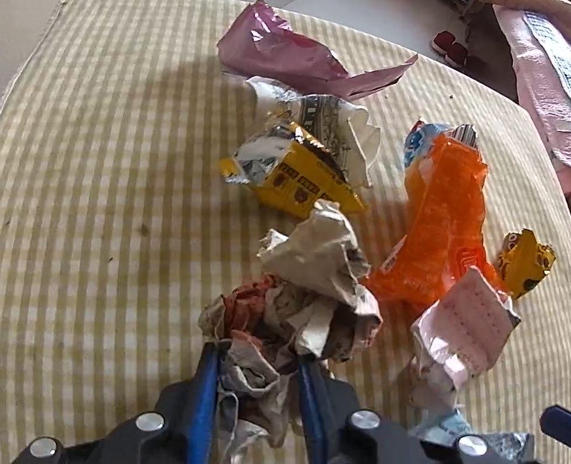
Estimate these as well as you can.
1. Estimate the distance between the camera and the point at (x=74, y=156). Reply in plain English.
Around 174 millimeters.
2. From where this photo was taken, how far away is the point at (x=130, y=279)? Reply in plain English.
About 157 millimeters from the camera.
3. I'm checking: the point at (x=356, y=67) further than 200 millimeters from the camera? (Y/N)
Y
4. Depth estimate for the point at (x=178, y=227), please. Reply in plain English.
The camera is 176 millimeters from the point at (x=178, y=227).
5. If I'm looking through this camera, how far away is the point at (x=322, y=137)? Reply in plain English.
About 193 millimeters from the camera.
